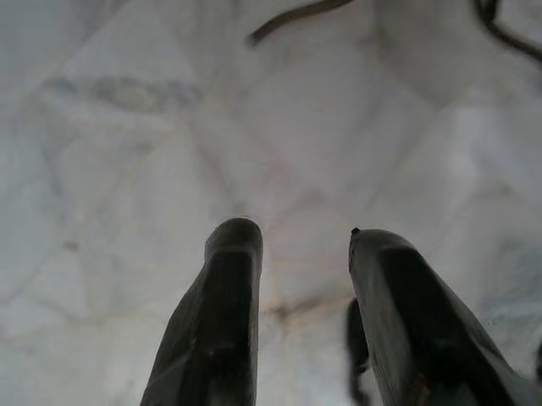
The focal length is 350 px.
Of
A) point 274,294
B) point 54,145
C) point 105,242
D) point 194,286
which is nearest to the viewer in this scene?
point 194,286

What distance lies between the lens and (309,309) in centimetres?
65.3

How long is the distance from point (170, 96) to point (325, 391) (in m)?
0.698

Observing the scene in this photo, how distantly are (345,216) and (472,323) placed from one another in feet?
2.050

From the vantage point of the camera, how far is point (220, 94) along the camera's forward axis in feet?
2.597

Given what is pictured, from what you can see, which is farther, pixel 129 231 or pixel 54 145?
pixel 54 145

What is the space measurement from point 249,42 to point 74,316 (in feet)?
2.354

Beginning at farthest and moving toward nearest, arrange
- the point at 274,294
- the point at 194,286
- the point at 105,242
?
the point at 105,242
the point at 274,294
the point at 194,286

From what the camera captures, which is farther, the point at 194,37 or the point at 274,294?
the point at 194,37

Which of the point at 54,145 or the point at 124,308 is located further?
the point at 54,145

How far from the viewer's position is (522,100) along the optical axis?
78.4 centimetres

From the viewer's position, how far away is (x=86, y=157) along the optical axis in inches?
31.12

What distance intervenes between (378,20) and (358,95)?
0.655ft

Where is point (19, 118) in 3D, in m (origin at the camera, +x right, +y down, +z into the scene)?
(-0.611, -0.201, 0.825)

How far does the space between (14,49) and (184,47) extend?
43.2cm

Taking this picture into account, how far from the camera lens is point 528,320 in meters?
0.608

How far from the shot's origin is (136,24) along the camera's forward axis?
2.741 feet

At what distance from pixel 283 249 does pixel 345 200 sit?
161mm

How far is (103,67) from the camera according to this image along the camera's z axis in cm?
82.4

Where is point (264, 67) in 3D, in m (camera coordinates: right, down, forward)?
(-0.021, -0.316, 0.805)

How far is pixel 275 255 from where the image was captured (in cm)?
67.5

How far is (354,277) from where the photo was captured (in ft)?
0.324

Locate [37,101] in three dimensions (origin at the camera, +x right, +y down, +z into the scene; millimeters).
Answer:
(-570, -242, 826)
